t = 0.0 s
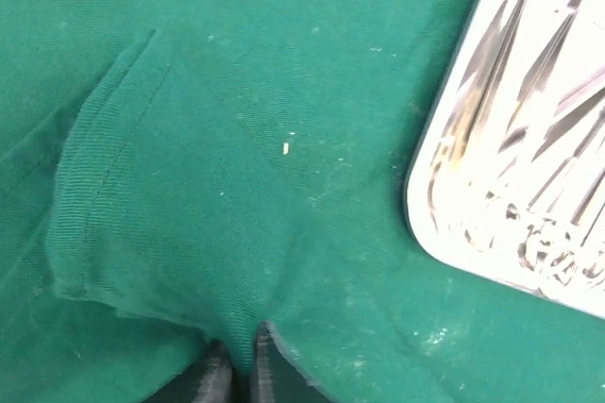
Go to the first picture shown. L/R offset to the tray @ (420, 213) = Right by 77 mm
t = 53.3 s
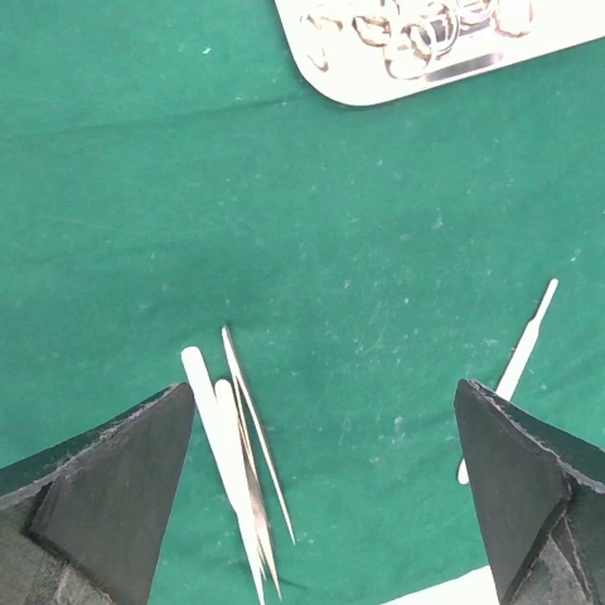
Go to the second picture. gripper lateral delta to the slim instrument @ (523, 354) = Right by 113 mm
